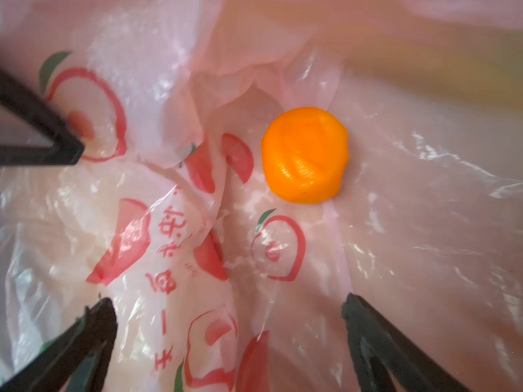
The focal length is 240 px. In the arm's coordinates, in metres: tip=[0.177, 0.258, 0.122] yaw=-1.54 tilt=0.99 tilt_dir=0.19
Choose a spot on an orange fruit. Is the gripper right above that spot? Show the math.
Orange fruit: at (306, 156)
Where the gripper would land: (261, 310)
Gap right in the picture ≈ 0.048 m
Gap up in the picture ≈ 0.100 m
Picture right, in the arm's axes = (cos(yaw), sin(yaw)) = (cos(-1.54), sin(-1.54)) = (0.031, -1.000)
Picture up, in the arm's axes = (-sin(yaw), cos(yaw)) = (1.000, 0.031)
Move = gap right × picture right + gap up × picture up = 0.048 × (0.031, -1.000) + 0.100 × (1.000, 0.031) = (0.101, -0.045) m
Goal = tip + move = (0.177, 0.258) + (0.101, -0.045) = (0.278, 0.213) m
Distance to move = √(0.101² + (-0.045)²) = 0.111 m
Lined up (within 0.02 m)? 0.111 ≥ 0.02, so no
